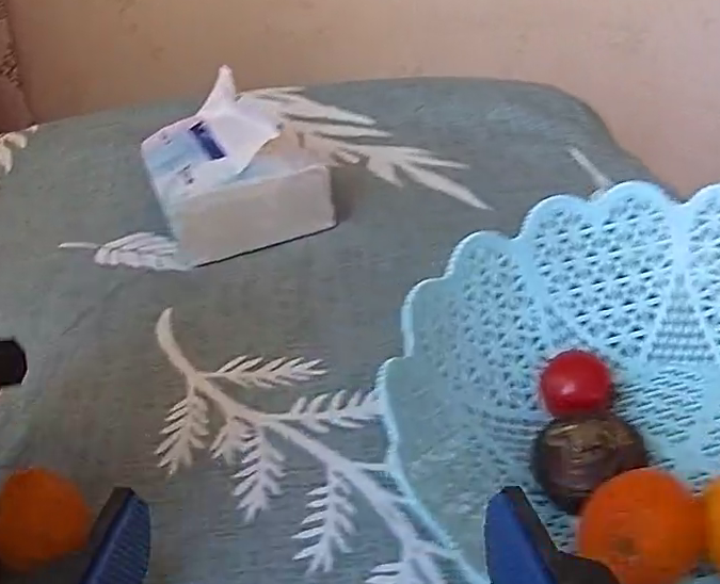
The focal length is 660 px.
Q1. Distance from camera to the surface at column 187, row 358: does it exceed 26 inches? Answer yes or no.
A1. No

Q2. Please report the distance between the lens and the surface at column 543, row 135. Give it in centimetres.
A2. Close to 47 centimetres.

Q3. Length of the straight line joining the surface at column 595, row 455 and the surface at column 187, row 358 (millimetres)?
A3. The distance is about 185 millimetres.

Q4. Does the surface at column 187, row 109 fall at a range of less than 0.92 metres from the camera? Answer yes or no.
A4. Yes

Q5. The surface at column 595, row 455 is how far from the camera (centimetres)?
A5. The surface at column 595, row 455 sits about 20 centimetres away.

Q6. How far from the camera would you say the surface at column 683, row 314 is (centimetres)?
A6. Somewhere near 26 centimetres.

